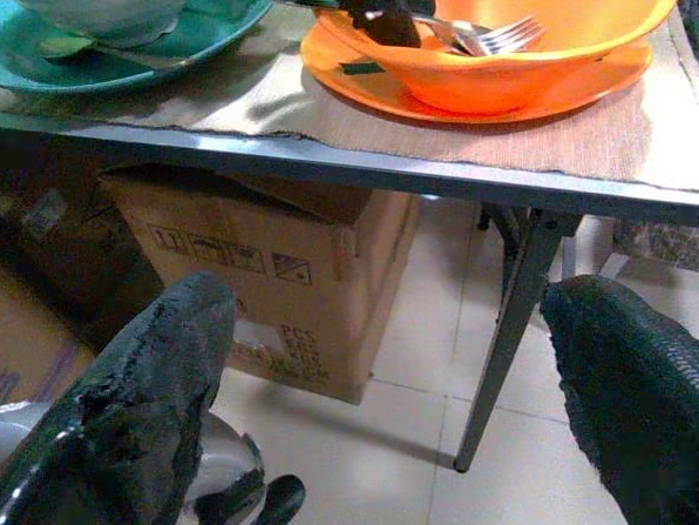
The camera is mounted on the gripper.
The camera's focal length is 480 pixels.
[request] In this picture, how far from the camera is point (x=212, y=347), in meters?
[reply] About 0.088 meters
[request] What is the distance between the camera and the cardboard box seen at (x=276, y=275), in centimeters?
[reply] About 62.3 centimeters
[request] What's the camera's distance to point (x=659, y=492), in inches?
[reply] About 2.6 inches
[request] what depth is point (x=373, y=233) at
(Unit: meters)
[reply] About 0.630 meters
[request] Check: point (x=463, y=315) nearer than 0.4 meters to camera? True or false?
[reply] False
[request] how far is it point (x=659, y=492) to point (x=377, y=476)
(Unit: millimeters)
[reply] About 822 millimeters
